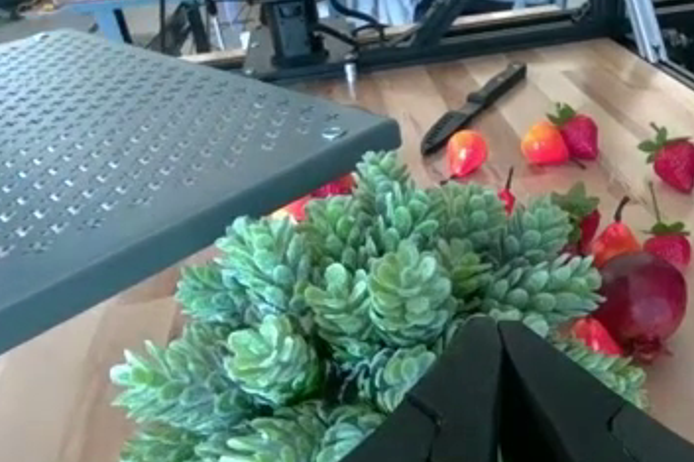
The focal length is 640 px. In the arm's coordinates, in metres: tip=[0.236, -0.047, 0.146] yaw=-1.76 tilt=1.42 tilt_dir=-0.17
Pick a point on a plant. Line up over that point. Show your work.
Plant: pixel (376, 291)
Where the gripper would land: below the picture
Offset right in the picture ≈ -0.026 m
Offset up in the picture ≈ 0.041 m
Picture right, in the arm's axes = (cos(yaw), sin(yaw)) = (cos(-1.76), sin(-1.76)) = (-0.188, -0.982)
Picture up, in the arm's axes = (-sin(yaw), cos(yaw)) = (0.982, -0.188)
Move = offset right · picture right + offset up · picture up = -0.026 · (-0.188, -0.982) + 0.041 · (0.982, -0.188) = (0.045, 0.018) m
Goal = tip + move = (0.236, -0.047) + (0.045, 0.018) = (0.281, -0.029) m
Length of the move = √(0.045² + 0.018²) = 0.048 m
Lined up before the move (within 0.02 m)? 0.048 ≥ 0.02, so no
